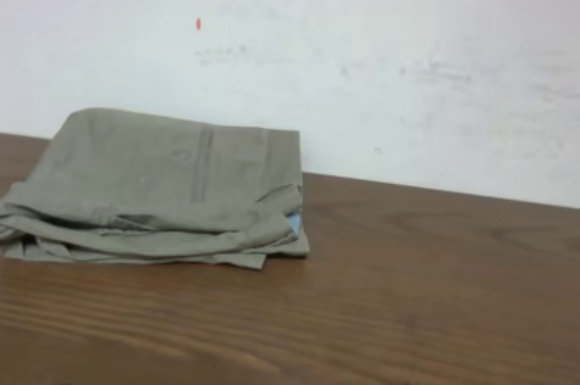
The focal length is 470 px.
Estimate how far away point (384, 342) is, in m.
0.358
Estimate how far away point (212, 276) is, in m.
0.409
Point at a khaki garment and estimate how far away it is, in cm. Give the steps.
Position in the image: (150, 188)
Opposite edges: (16, 183), (301, 192)
Size in pixels = sqrt((301 - 16)^2 + (192 - 183)^2) = 285 px
True size ≈ 27.2 cm
Depth = focal length * true size / size in pixels = 470 * 27.2 / 285 = 44.9 cm
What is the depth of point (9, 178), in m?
0.527
